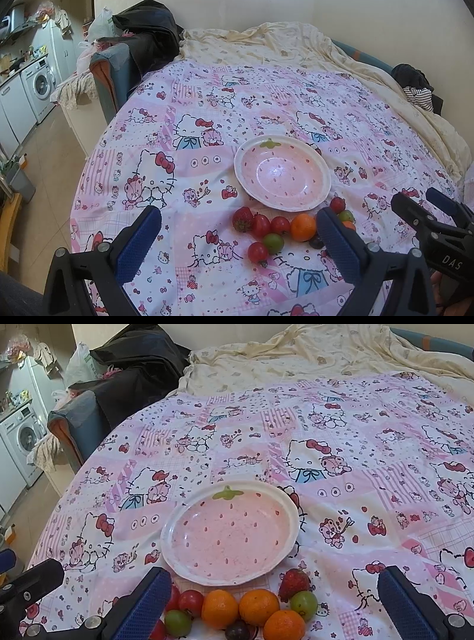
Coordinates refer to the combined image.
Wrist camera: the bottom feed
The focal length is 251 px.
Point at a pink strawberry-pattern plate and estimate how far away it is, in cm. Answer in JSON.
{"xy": [231, 538], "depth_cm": 35.5}
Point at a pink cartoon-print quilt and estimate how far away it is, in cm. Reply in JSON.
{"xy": [407, 479], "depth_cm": 36.5}
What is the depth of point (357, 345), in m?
1.160
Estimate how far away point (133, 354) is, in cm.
94.6
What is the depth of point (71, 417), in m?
0.448
